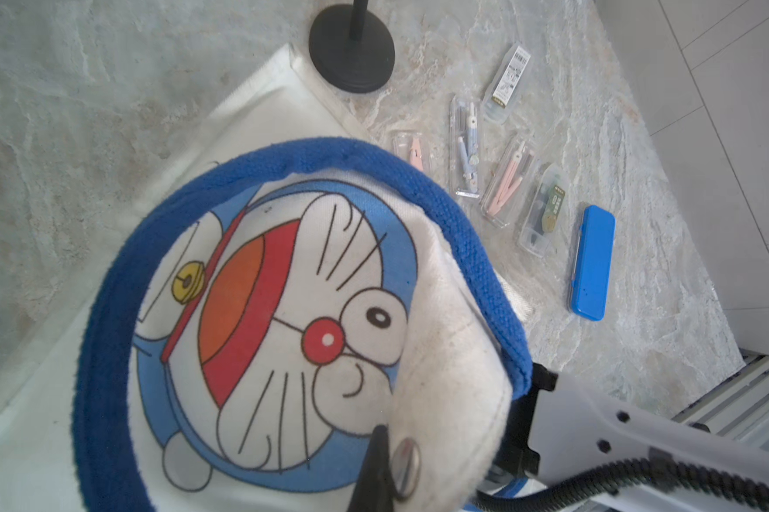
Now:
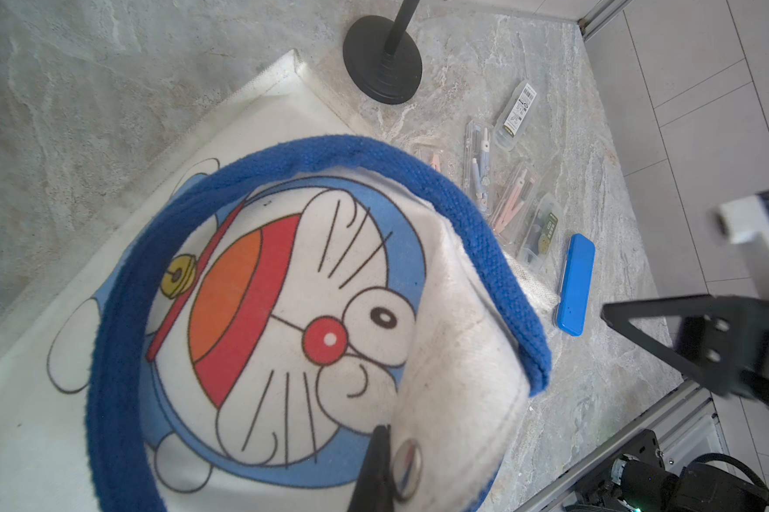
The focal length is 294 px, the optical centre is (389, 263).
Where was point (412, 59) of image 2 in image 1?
[381, 42]
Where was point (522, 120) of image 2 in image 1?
[515, 88]
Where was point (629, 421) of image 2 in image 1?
[673, 415]
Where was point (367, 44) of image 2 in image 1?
[333, 35]
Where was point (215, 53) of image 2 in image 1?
[180, 70]
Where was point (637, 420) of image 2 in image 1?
[685, 412]
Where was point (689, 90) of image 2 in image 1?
[723, 20]
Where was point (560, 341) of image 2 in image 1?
[578, 328]
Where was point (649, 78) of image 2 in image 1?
[671, 15]
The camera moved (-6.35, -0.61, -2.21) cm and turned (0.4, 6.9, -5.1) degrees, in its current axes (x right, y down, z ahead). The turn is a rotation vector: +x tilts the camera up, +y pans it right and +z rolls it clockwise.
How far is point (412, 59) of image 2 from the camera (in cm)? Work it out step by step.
Match in image 1: (381, 42)
Lens distortion: small, but non-square pixels can throw off triangulation
Depth ≈ 40.6 cm
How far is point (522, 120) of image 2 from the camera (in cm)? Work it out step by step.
Match in image 1: (515, 88)
Lens distortion: small, but non-square pixels can throw off triangulation
Depth ≈ 49.6 cm
